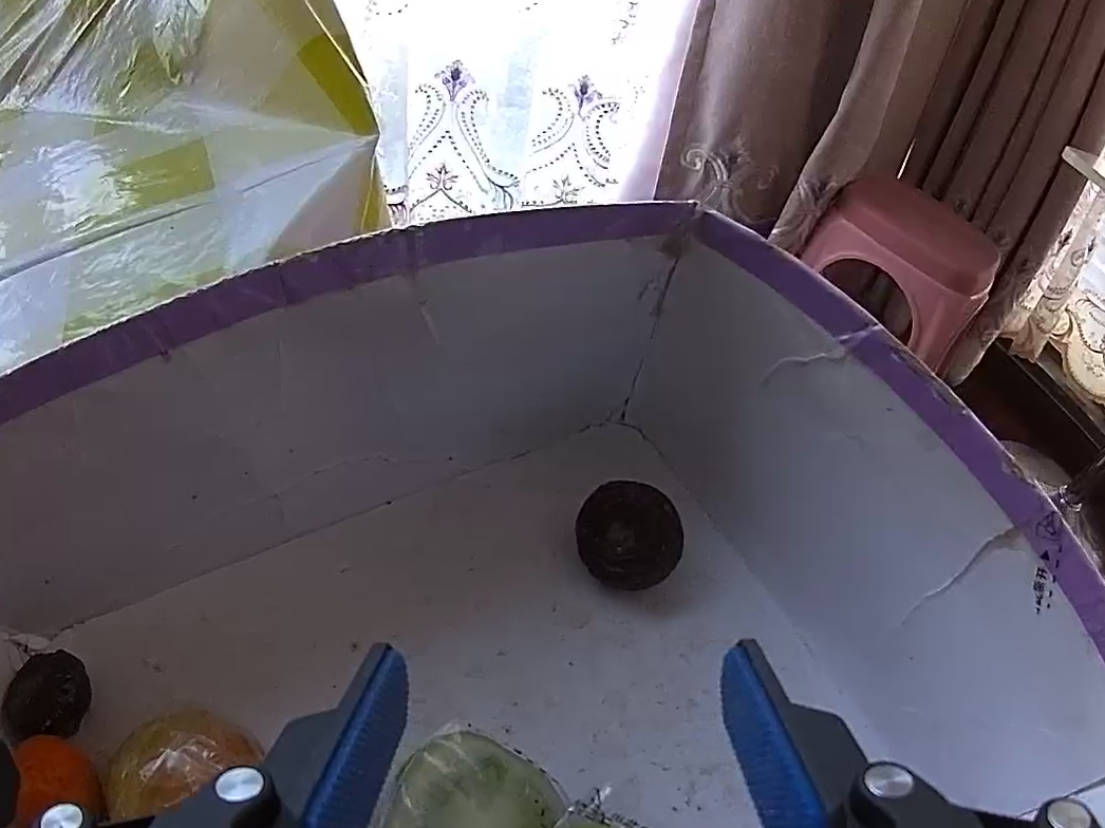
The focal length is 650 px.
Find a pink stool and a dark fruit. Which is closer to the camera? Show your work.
Pink stool: at (883, 222), depth ≈ 81.6 cm
Dark fruit: at (631, 537), depth ≈ 23.4 cm
Compare the depths: 23.4 < 81.6
Answer: dark fruit
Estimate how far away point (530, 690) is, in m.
0.216
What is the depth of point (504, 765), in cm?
16.7
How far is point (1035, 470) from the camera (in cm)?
118.3
